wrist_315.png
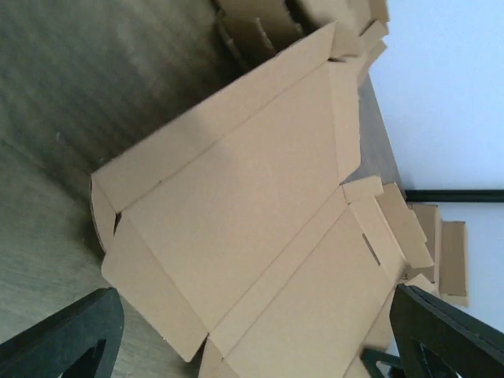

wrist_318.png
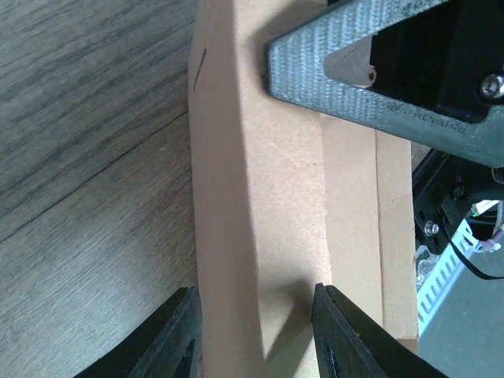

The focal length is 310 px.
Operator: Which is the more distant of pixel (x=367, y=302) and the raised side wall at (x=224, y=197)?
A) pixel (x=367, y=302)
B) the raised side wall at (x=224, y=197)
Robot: A
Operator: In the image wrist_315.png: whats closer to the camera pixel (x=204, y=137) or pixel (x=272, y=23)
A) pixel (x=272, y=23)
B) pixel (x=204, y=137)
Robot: B
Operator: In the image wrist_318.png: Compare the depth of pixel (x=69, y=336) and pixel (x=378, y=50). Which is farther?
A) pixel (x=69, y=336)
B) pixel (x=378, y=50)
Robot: A
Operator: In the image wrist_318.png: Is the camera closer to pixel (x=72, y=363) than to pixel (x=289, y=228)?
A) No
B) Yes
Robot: A
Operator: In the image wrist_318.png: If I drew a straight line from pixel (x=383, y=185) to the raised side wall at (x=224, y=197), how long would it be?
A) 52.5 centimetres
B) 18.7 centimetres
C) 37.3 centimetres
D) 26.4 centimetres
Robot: B
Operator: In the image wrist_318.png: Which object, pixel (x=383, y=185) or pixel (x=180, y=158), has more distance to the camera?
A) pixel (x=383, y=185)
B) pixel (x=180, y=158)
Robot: A
